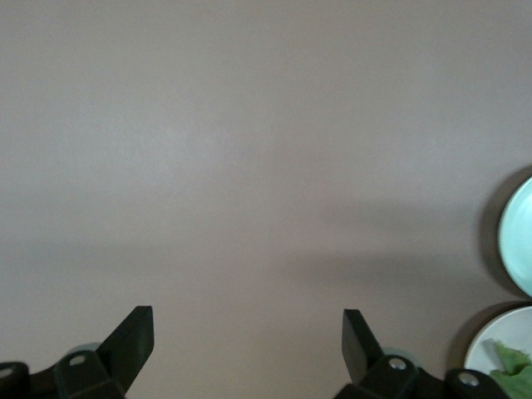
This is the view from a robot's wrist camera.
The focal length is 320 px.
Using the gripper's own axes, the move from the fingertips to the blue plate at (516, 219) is 0.345m to the right, 0.016m up and 0.270m forward.
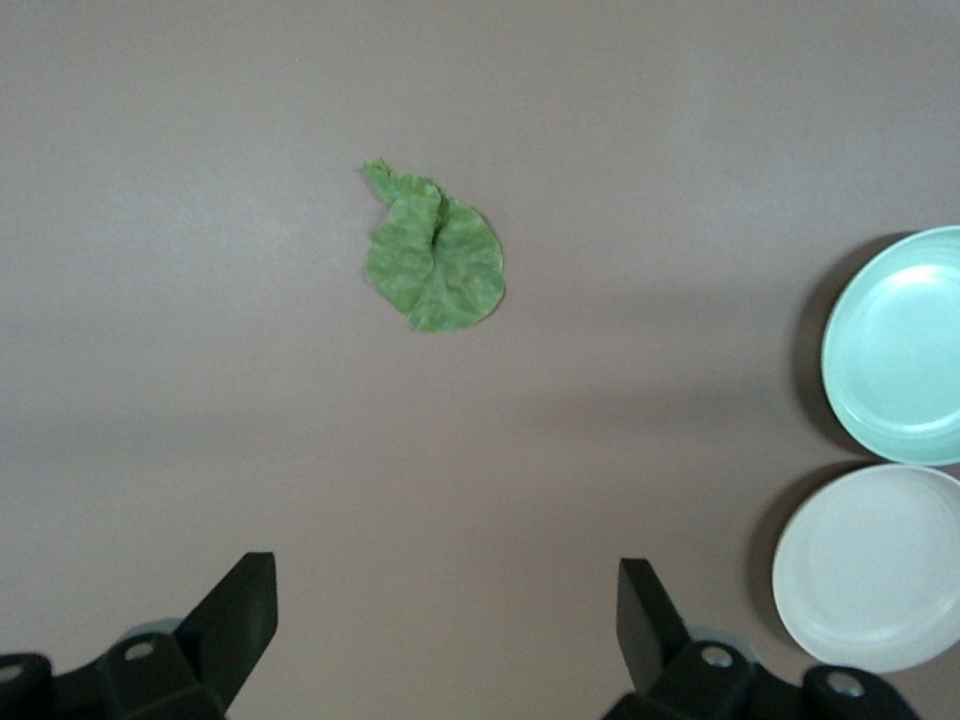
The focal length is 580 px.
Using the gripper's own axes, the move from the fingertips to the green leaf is 0.030m to the left, 0.122m up and 0.321m forward.
